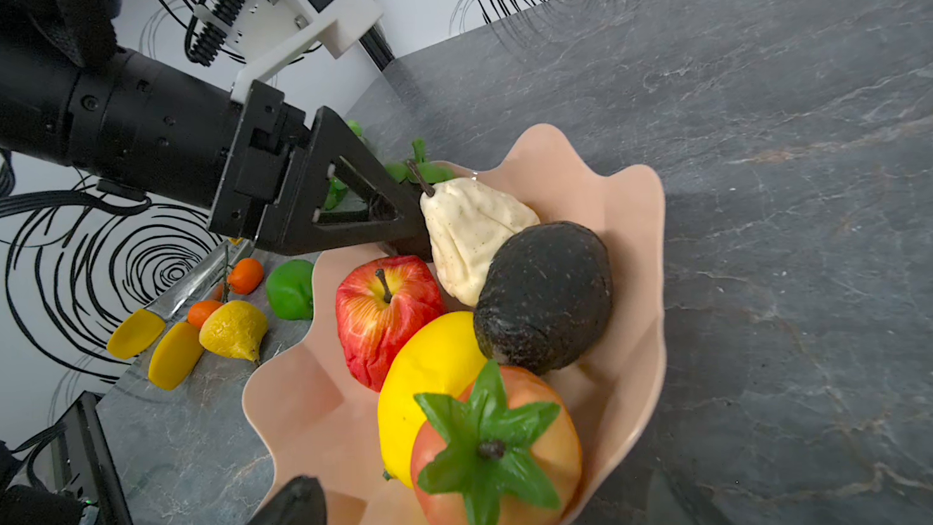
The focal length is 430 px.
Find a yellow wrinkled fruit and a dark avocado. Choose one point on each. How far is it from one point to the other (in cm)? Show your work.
Yellow wrinkled fruit: pixel (234, 328), depth ≈ 40.1 cm
Dark avocado: pixel (542, 314), depth ≈ 16.2 cm
Offset in the image plane ≈ 26.1 cm
Depth offset = 40.1 - 16.2 = 23.9 cm
Total distance = sqrt(offset in the image plane^2 + depth offset^2) = sqrt(26.1^2 + 23.9^2) = 35.4 cm
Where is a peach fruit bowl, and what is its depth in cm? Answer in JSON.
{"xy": [310, 409], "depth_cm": 25.8}
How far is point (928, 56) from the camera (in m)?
0.23
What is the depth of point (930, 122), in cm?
21.3
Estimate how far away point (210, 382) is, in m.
0.43
